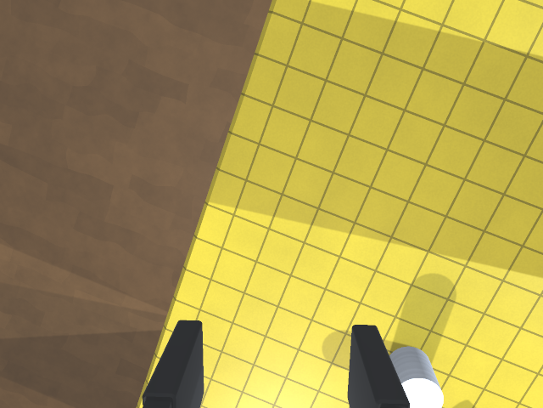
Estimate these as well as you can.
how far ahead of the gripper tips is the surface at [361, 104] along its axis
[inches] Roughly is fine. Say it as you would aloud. Three inches
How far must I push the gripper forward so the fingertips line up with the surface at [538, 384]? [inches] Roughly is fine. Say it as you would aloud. Two inches
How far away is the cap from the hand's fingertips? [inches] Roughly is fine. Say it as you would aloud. Three inches
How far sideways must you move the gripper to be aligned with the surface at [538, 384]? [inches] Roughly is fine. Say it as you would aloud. Right five inches
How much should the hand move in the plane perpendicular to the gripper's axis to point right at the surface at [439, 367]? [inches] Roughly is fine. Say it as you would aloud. Right three inches, then down two inches
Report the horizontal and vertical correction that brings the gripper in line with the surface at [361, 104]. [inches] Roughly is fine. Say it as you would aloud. Right one inch, then up three inches
